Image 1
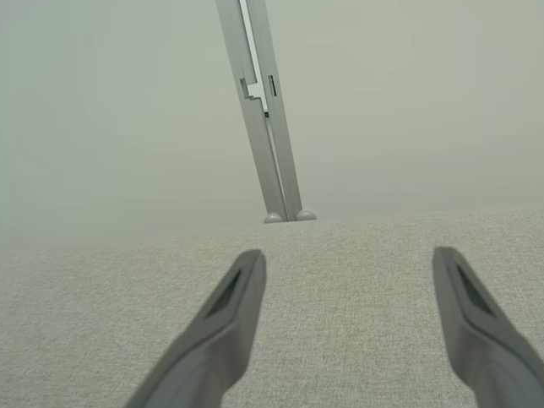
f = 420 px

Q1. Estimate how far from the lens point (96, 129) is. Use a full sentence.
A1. Point (96, 129) appears at a camera distance of 0.863 meters.

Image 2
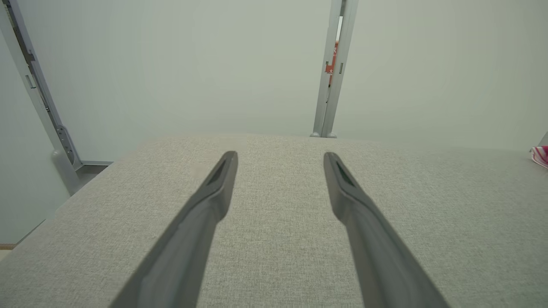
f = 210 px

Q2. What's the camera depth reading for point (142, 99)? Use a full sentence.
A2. From where the picture was taken, point (142, 99) is about 0.744 meters away.

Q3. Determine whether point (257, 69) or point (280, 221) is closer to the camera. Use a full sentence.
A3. Of point (257, 69) and point (280, 221), the lower depth value goes to point (280, 221).

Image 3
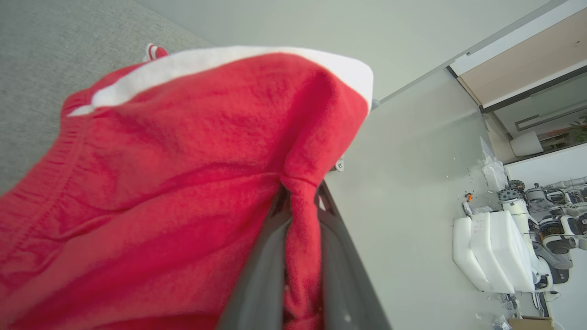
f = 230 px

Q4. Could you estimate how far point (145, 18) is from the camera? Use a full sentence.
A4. The camera sees point (145, 18) at a depth of 0.203 meters.

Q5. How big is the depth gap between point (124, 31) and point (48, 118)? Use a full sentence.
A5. With point (48, 118) set to zero depth, point (124, 31) sits at 0.050 meters.

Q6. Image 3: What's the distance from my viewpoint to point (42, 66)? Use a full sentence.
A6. Relative to the camera, point (42, 66) sits at a depth of 0.139 meters.

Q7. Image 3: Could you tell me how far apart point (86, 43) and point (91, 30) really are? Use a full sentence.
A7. The segment joining point (86, 43) and point (91, 30) has a length of 0.014 meters.

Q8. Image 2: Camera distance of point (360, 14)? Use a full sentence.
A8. Point (360, 14) has a depth from the camera of 0.625 meters.

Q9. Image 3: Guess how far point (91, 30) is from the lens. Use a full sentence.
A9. Measured from the camera, point (91, 30) is 0.166 meters away.

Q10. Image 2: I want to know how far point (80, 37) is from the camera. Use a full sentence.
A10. The distance between the lens and point (80, 37) is 0.644 meters.

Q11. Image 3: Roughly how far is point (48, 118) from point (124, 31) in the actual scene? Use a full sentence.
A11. The straight-line distance between point (48, 118) and point (124, 31) is 0.097 meters.

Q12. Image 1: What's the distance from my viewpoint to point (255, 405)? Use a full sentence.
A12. The depth at point (255, 405) is 0.252 meters.

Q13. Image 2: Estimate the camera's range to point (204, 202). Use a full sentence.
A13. Point (204, 202) lies at roughly 0.073 meters from the camera.

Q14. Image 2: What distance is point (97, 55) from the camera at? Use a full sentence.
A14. Point (97, 55) is at a depth of 0.672 meters.

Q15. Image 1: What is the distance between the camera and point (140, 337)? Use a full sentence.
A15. The range from the camera to point (140, 337) is 0.337 meters.

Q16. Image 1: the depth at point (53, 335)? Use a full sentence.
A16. Seen from the camera, point (53, 335) lies at a depth of 0.366 meters.

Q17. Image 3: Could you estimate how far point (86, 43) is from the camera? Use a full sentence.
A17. Judging by eye, point (86, 43) is 0.161 meters from the camera.

